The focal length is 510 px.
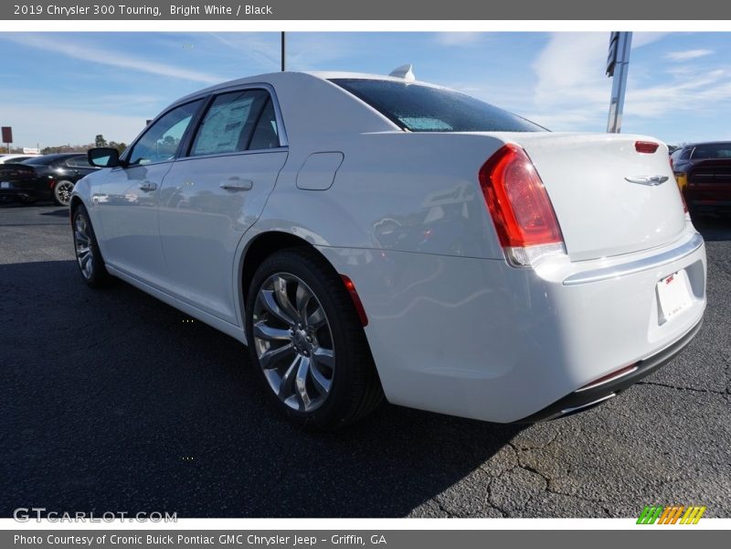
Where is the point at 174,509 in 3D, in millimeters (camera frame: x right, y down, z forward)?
(-691, 847, 1836)

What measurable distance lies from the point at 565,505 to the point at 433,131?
1500mm

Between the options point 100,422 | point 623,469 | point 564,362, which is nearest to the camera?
point 564,362

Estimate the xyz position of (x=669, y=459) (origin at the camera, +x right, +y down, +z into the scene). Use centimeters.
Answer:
(126, 76, 210)

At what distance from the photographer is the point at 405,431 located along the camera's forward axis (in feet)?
7.66

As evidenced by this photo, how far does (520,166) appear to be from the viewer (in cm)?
165

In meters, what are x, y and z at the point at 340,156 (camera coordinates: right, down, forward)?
(-0.10, -0.48, 2.06)

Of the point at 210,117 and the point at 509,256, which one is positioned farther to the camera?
the point at 210,117

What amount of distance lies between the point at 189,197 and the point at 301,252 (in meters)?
1.04

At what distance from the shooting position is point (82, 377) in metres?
2.88

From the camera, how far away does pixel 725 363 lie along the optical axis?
3047mm

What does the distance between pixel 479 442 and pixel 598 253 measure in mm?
995

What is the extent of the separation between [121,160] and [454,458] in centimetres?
341

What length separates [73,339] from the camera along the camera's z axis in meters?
3.49

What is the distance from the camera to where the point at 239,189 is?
8.17ft

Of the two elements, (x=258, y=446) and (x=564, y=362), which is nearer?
(x=564, y=362)

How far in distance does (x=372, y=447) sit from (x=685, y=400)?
65.3 inches

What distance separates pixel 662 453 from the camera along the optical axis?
2.14m

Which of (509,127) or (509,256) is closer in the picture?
(509,256)

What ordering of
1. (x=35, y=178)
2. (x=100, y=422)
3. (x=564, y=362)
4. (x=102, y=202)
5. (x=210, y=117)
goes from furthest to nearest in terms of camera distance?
(x=35, y=178), (x=102, y=202), (x=210, y=117), (x=100, y=422), (x=564, y=362)

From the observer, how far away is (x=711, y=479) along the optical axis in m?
1.97

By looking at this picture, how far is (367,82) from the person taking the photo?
254 cm

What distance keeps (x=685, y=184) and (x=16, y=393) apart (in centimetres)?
958
